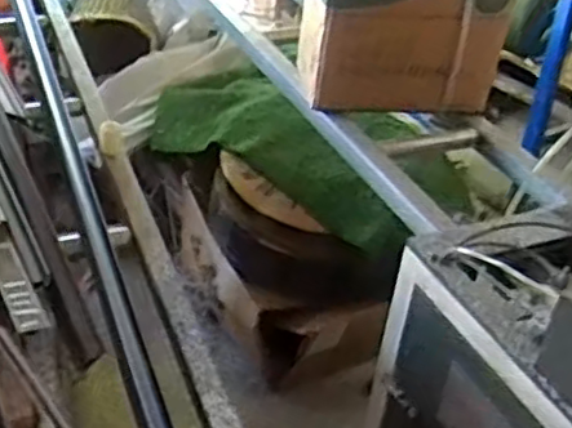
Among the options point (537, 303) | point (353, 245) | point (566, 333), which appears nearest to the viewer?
point (566, 333)

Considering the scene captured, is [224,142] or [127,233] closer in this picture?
[127,233]

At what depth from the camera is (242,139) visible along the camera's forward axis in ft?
5.824

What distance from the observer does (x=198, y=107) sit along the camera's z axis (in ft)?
6.639

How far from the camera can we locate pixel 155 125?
82.38 inches

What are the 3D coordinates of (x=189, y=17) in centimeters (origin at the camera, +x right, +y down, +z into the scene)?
(-29.1, -59.2, 240.7)

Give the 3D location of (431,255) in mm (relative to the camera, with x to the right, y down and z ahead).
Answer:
(202, 59, 1178)

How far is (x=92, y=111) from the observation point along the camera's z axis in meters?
1.649

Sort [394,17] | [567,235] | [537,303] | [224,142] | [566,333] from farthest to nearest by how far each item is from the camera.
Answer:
[224,142], [394,17], [567,235], [537,303], [566,333]

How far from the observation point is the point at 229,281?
5.945 feet

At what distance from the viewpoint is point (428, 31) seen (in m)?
1.421

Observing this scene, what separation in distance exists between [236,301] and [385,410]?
0.516 meters

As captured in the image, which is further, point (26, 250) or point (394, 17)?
point (394, 17)

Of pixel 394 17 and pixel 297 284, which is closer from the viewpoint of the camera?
pixel 394 17

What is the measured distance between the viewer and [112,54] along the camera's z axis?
7.755ft

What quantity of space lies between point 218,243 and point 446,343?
2.561ft

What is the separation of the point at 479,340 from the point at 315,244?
2.013 feet

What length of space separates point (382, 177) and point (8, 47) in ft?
4.754

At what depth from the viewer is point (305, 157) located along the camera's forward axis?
5.623ft

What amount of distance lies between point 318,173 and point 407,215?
41.2 cm

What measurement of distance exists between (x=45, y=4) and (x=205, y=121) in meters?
0.498

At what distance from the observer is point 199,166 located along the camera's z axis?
1976mm

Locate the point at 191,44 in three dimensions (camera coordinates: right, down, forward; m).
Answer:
(-0.285, -0.514, 2.422)
